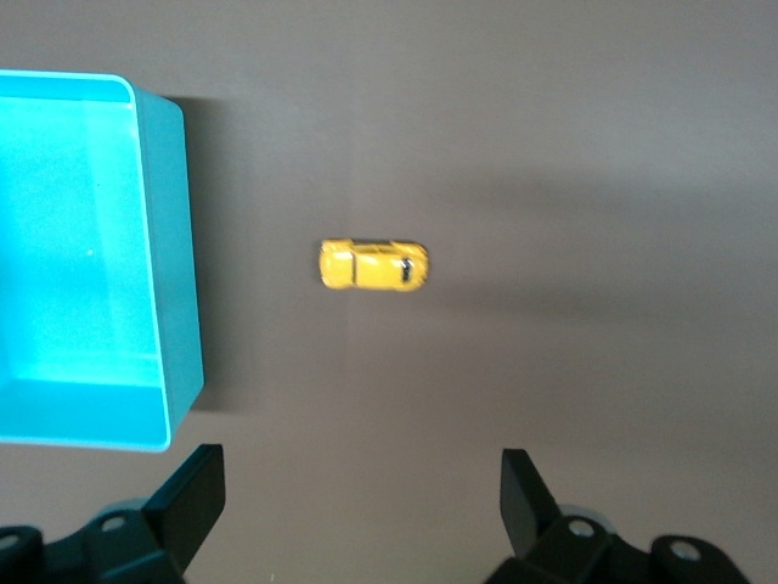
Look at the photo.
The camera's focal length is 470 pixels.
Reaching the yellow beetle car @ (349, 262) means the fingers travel 3.2 centimeters left, 7.0 centimeters up and 29.5 centimeters forward.
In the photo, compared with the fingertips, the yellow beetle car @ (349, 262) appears higher.
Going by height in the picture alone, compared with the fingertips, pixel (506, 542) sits lower.
